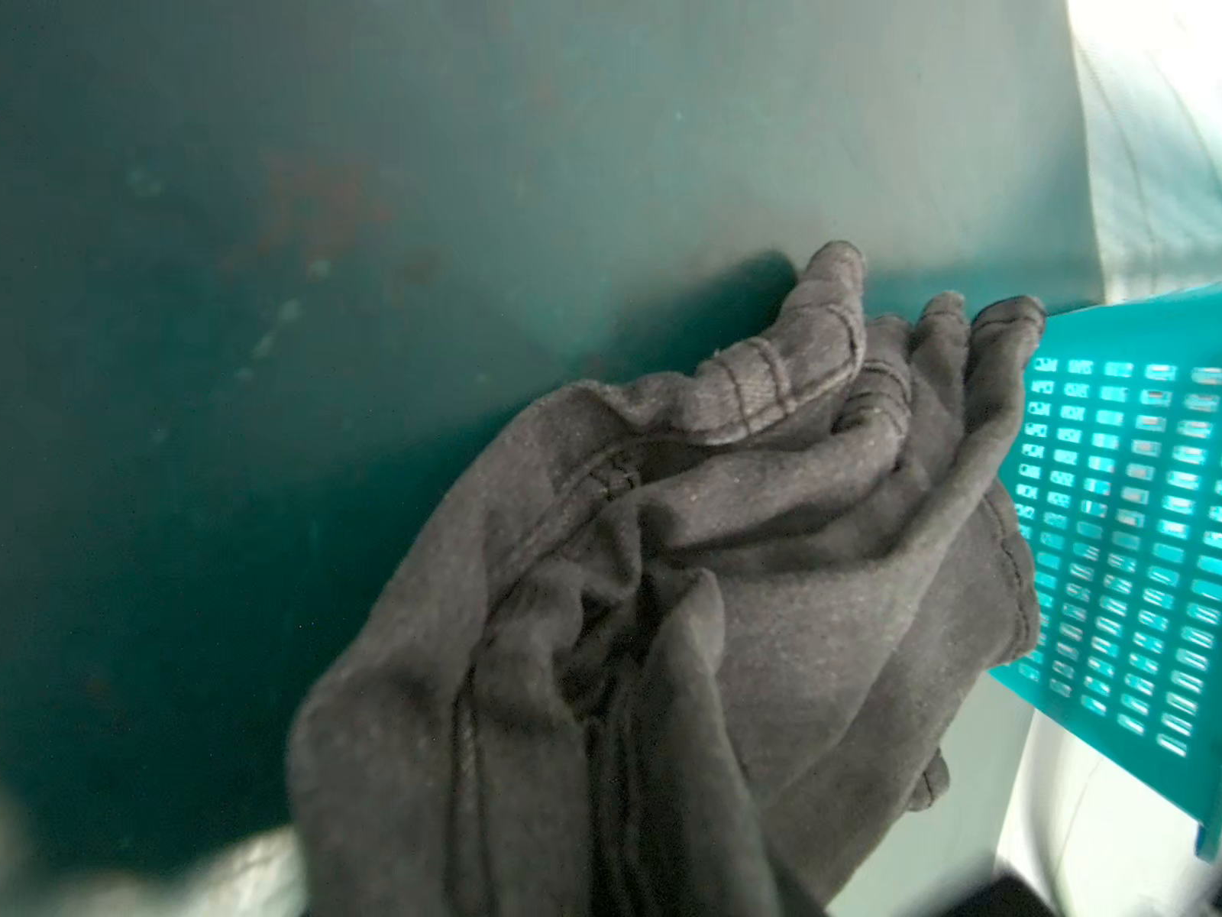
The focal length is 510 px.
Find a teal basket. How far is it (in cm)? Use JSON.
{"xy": [1152, 469], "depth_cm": 22.6}
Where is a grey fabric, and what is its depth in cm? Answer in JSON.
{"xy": [531, 743], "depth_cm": 7.4}
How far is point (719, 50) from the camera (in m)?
0.116
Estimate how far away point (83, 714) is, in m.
0.067
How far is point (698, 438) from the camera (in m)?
0.106
